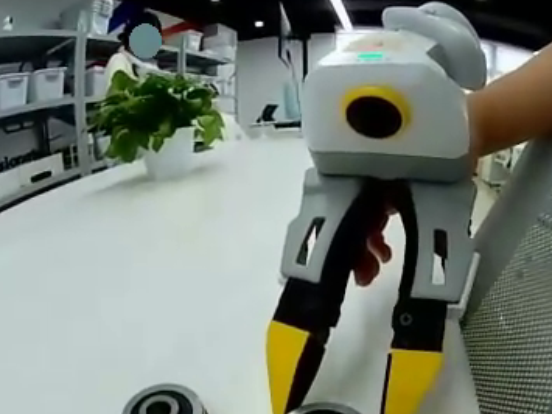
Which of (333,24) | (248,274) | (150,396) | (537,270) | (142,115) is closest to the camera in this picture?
(150,396)

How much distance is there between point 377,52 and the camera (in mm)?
117

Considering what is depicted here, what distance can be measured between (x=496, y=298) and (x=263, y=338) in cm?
17.7

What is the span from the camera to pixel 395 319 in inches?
4.79

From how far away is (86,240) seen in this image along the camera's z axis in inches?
16.45

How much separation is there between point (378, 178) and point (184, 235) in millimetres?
294

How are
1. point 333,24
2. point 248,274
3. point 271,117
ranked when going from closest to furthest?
point 248,274 → point 271,117 → point 333,24

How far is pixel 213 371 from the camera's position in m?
0.171

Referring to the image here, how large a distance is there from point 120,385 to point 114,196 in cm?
60.9

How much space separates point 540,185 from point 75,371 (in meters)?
0.369

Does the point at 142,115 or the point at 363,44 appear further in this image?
the point at 142,115

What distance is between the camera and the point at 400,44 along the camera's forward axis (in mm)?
119

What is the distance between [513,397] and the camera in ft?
0.438

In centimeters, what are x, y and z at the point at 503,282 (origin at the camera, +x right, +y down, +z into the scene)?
(17.2, 5.2, 20.3)

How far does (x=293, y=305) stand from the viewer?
145 mm

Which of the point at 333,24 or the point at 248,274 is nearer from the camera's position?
the point at 248,274

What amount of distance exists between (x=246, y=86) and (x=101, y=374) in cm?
604.8

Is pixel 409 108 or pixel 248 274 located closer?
pixel 409 108

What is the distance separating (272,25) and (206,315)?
6.084 metres

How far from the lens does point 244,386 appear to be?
158mm

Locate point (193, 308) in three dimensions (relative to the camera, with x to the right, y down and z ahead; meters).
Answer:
(-0.065, 0.074, 0.238)

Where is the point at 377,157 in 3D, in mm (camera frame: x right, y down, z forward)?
(44, -23, 143)

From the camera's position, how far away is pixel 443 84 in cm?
10.7
